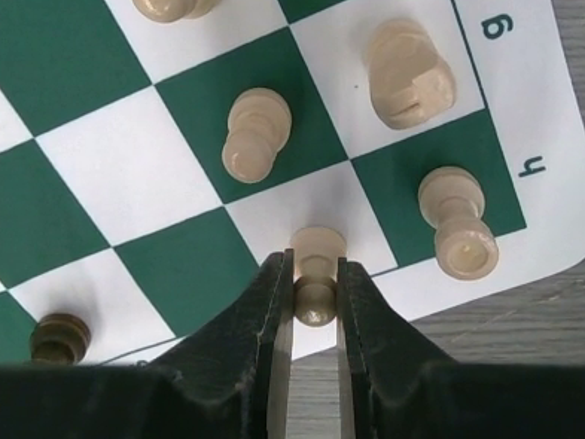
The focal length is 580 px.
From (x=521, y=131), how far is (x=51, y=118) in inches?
4.71

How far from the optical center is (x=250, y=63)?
140mm

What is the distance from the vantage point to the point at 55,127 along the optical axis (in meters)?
0.153

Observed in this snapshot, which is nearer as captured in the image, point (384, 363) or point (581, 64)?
point (384, 363)

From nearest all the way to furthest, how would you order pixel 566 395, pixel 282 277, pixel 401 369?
pixel 566 395
pixel 401 369
pixel 282 277

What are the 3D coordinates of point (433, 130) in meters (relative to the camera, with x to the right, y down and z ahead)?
(0.036, -0.022, 0.144)

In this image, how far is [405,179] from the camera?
0.499 ft

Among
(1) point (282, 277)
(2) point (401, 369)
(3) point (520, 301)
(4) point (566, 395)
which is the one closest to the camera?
(4) point (566, 395)

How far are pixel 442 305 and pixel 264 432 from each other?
0.339 feet

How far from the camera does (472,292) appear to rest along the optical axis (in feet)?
0.554

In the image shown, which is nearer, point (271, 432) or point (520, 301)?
point (271, 432)

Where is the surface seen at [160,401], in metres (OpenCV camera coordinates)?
(-0.009, 0.013, 0.041)

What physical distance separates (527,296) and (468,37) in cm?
8.0

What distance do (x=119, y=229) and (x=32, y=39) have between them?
0.055 meters

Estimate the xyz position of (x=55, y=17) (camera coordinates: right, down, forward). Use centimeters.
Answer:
(-5.6, -4.8, 13.9)

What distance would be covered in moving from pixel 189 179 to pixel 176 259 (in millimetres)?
27

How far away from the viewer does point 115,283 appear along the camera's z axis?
17.7 centimetres

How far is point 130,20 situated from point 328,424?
14.5 centimetres

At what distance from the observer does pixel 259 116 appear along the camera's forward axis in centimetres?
13.4

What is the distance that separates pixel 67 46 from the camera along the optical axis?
14.2 centimetres

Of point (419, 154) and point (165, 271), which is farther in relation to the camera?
point (165, 271)

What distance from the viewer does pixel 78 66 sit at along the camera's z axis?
144mm

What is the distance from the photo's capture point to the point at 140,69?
14.3 centimetres
